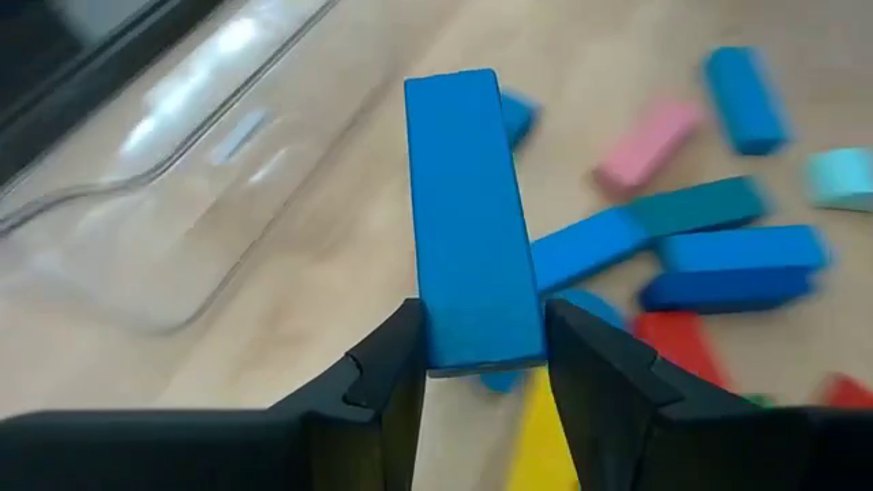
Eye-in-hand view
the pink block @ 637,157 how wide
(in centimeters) 2.4 cm
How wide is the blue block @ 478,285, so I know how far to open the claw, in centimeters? 2.8 cm
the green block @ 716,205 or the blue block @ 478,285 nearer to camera the blue block
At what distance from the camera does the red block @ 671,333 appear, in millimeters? 188 mm
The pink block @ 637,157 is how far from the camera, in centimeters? 23.9 cm
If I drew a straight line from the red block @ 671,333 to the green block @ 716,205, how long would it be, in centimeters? 8.2 cm
